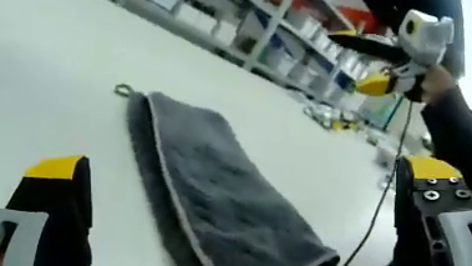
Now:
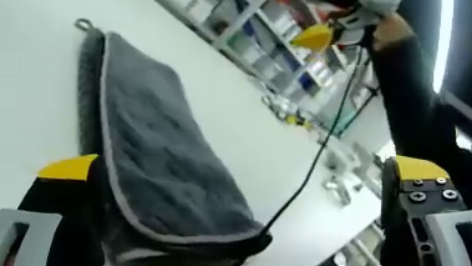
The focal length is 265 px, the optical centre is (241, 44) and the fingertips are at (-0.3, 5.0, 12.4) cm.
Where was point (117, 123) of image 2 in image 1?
[184, 188]
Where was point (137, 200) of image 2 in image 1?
[221, 258]
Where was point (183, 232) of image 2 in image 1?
out of view
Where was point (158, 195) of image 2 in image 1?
[237, 248]
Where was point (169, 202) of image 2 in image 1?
[247, 251]
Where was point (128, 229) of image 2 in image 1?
out of view
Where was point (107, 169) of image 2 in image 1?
[186, 235]
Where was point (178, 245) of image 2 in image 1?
out of view
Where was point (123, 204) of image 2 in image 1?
[209, 264]
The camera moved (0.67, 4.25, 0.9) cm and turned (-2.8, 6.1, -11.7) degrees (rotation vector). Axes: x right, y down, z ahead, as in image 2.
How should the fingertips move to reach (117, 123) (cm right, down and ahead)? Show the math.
Match in image 1: (184, 188)
Lens distortion: too large to triangulate
Estimated depth ≈ 21.7 cm
Right of the camera ≈ -11.4 cm
Down from the camera ≈ 7.3 cm
From the fingertips = (right, down, depth) − fingertips = (-11.4, 7.3, 21.7) − (-0.3, 5.0, 12.4) = (-11.1, 2.3, 9.3) cm
Between the fingers? no
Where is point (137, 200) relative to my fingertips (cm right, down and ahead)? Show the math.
Match in image 1: (221, 258)
Lens distortion: too large to triangulate
Estimated depth ≈ 15.1 cm
Right of the camera ≈ -7.3 cm
Down from the camera ≈ 10.9 cm
From the fingertips = (right, down, depth) − fingertips = (-7.3, 10.9, 15.1) − (-0.3, 5.0, 12.4) = (-7.0, 5.9, 2.7) cm
Between the fingers? no
